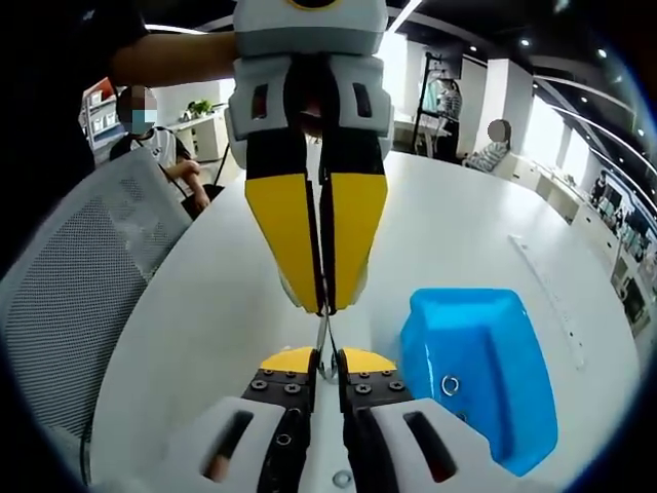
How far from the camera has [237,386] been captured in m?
0.134

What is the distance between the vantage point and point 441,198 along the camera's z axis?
1.322 ft

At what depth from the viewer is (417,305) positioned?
0.467 feet

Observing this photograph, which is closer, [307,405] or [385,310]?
[307,405]

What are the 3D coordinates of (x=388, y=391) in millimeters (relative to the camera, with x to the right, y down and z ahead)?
(22, 53, 67)

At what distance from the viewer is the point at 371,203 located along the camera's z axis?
0.071 m

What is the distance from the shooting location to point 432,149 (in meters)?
1.952

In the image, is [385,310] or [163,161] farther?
[163,161]

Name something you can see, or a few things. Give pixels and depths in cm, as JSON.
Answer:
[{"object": "blue container", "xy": [484, 359], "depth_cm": 15.0}]

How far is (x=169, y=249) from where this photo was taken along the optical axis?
260 millimetres

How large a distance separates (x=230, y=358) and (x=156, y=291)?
0.134 metres

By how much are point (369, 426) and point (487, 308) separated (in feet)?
0.587

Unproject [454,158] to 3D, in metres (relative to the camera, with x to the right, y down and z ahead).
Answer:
(1.321, -0.981, 1.885)

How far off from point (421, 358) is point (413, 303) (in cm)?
4.1

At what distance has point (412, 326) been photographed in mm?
150

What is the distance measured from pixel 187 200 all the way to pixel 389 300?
85.6 centimetres

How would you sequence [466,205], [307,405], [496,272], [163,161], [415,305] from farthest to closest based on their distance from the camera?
[163,161], [466,205], [496,272], [415,305], [307,405]

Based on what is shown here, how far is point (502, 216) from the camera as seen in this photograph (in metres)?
0.383
